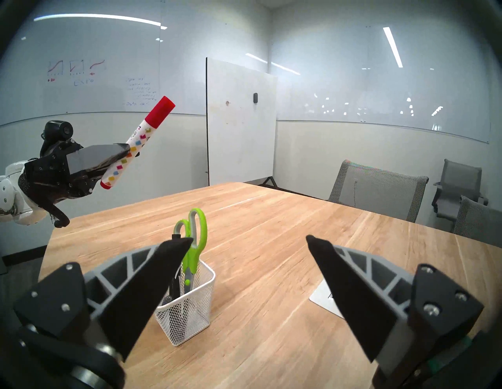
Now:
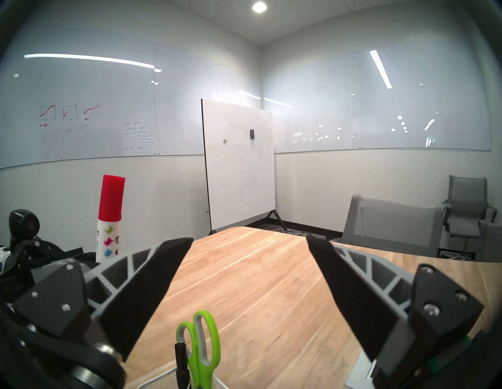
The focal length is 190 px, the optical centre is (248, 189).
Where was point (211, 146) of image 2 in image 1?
[213, 106]
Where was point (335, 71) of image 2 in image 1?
[345, 41]
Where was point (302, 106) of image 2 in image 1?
[309, 73]
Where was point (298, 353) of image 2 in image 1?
[272, 269]
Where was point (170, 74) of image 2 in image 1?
[176, 31]
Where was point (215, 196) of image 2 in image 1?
[215, 157]
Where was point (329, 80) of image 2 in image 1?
[338, 50]
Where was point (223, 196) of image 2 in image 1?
[222, 158]
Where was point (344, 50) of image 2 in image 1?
[356, 23]
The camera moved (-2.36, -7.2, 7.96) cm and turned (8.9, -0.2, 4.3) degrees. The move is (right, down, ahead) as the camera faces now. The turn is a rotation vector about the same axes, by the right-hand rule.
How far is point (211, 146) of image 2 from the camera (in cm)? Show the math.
Match in image 1: (213, 106)
Lens distortion: small
Corrected for the turn = (213, 106) rotated by (-8.9, 0.2, -4.3) degrees = (211, 142)
Shift in y = 142 - 146 = -4 px, too small to triangulate
Depth ≈ 210.0 cm
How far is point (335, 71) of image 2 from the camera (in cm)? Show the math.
Match in image 1: (345, 41)
Lens distortion: too large to triangulate
Depth ≈ 224.8 cm
